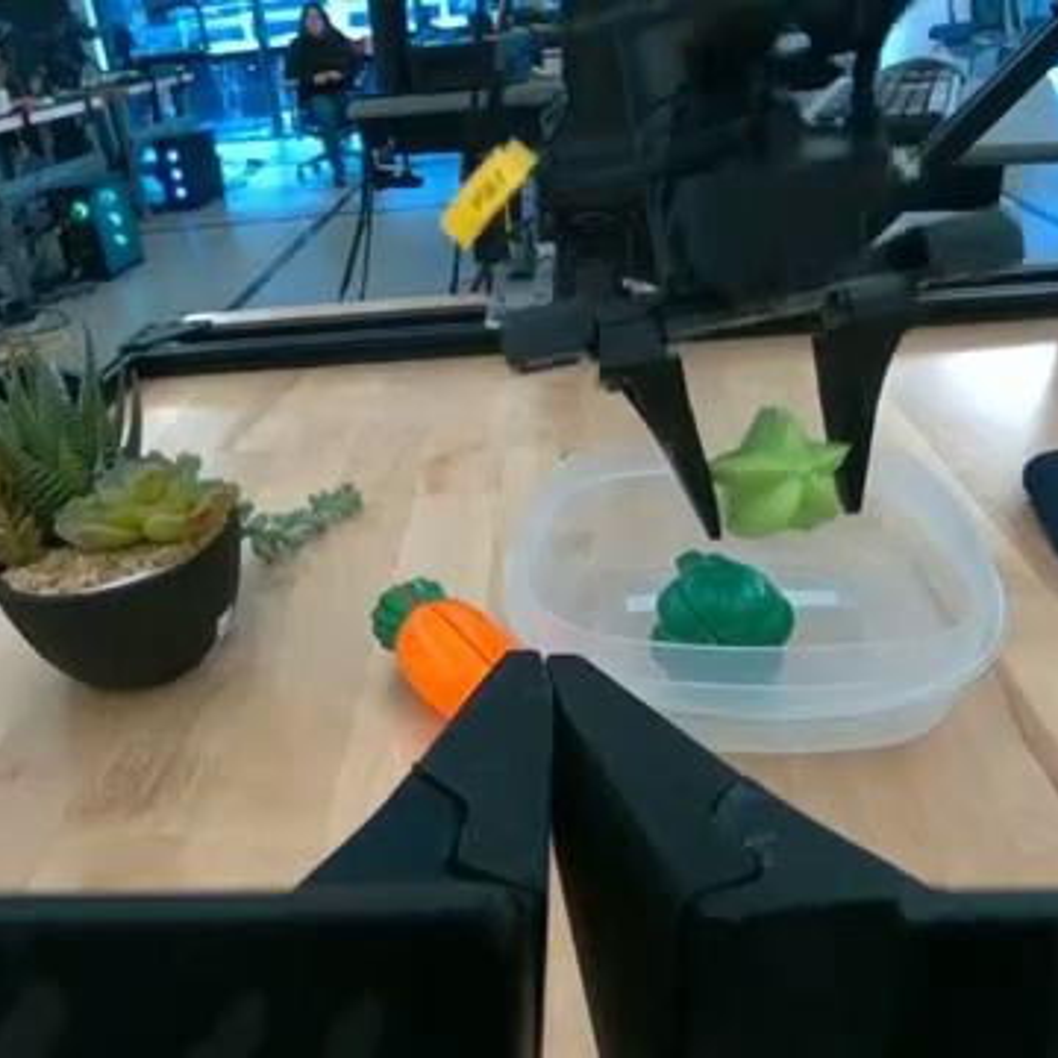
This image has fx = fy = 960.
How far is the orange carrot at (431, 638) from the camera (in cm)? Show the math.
Physical size ≈ 3.5 cm
Opposite edges: (402, 672), (464, 602)
Apparent size = √((464 − 402)² + (672 − 602)²) = 94 px
Distance from the camera = focal length × physical size / apparent size = 960 × 3.5 / 94 = 35.7 cm
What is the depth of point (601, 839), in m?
0.079
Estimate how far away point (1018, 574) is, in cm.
40.5
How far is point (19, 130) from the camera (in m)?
4.236
